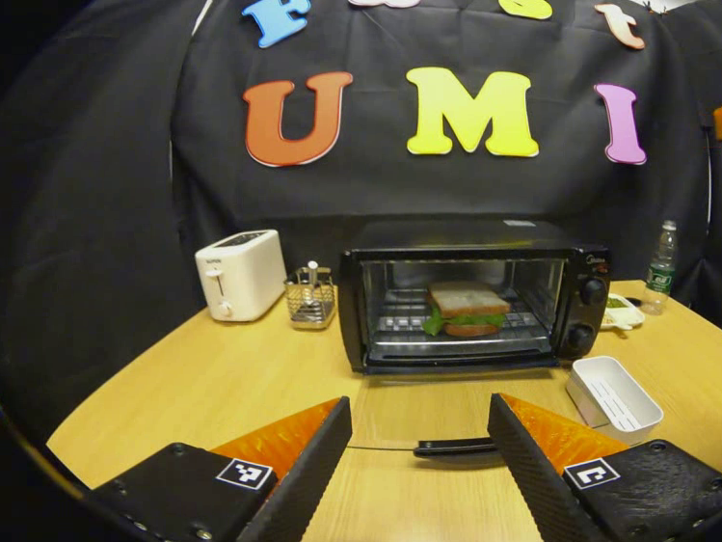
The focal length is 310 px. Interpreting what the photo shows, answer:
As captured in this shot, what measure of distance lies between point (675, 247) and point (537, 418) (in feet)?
1.839

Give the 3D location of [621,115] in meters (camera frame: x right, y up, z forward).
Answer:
(0.676, 0.498, 0.505)

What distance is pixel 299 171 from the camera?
0.728 metres

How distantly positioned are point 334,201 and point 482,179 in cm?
36.2

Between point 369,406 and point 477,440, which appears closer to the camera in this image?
point 477,440

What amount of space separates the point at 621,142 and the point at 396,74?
25.29 inches

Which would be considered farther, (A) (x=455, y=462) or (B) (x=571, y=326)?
(B) (x=571, y=326)

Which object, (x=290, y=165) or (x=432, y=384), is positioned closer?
(x=432, y=384)

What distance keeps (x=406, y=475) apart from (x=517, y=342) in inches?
9.20

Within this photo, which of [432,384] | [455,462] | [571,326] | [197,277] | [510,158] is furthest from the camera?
[197,277]

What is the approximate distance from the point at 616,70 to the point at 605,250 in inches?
31.53

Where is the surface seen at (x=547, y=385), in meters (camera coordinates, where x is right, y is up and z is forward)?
(0.229, -0.170, 0.315)

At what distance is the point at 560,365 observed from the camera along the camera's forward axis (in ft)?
1.131

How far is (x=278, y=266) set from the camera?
0.676 metres

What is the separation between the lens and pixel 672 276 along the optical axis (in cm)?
34.8

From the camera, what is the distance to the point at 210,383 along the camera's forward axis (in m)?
0.379

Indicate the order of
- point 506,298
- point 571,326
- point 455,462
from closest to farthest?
point 455,462 → point 571,326 → point 506,298

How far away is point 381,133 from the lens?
682mm

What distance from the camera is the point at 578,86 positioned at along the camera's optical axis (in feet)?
1.787

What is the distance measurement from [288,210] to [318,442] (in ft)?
2.352

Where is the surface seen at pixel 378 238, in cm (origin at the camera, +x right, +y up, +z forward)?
(2.1, 4.5, 37.8)

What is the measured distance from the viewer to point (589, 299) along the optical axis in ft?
0.922

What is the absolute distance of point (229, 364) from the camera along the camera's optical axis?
428 mm
